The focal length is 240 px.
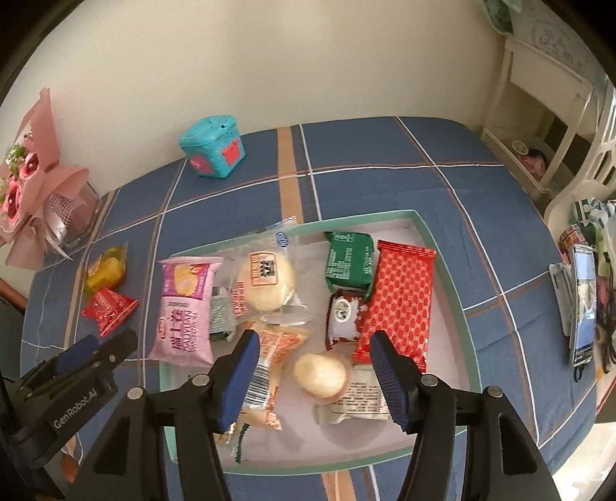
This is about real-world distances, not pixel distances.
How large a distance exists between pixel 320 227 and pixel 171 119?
38.0 centimetres

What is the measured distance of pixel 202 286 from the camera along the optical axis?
189mm

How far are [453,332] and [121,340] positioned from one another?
0.28m

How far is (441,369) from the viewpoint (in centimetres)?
19.0

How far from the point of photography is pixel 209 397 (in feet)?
0.22

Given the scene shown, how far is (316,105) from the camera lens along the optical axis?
0.37m

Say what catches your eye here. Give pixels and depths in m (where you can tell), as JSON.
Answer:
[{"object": "yellow cake pack", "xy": [106, 268]}, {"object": "red pouch", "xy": [108, 310]}, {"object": "teal toy box", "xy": [212, 147], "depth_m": 0.290}, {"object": "mint-rimmed tray", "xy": [449, 347], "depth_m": 0.197}, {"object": "pink roll pack", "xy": [187, 305], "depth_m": 0.177}, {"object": "red patterned pack", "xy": [397, 301], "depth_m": 0.192}]

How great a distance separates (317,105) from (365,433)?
503 millimetres

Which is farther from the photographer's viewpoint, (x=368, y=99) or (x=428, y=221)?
(x=368, y=99)

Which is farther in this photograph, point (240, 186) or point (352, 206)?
point (240, 186)

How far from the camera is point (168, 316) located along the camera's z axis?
170mm

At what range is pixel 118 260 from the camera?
26.1 centimetres

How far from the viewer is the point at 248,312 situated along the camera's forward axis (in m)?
0.20

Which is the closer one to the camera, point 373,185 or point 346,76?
point 373,185

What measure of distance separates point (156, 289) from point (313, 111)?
0.41 meters

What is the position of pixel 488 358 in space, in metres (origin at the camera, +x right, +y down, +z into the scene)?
(0.186, 0.093, 0.186)

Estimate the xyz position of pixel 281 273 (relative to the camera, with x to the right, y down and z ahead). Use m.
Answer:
(-0.026, 0.003, 0.203)

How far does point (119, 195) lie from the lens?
0.39 meters
